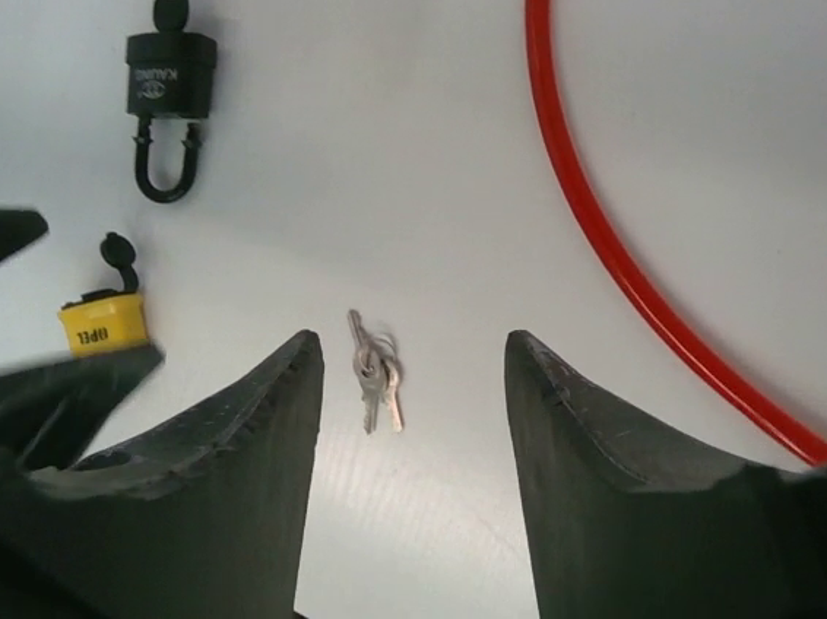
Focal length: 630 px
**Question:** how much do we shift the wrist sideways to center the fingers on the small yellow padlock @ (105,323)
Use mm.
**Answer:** About 186 mm to the left.

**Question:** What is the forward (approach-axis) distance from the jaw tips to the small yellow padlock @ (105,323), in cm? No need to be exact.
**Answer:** Around 14 cm forward.

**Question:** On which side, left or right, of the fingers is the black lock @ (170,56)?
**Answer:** That's left.

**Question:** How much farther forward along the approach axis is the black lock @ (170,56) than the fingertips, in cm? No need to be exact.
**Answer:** The black lock @ (170,56): 25 cm.

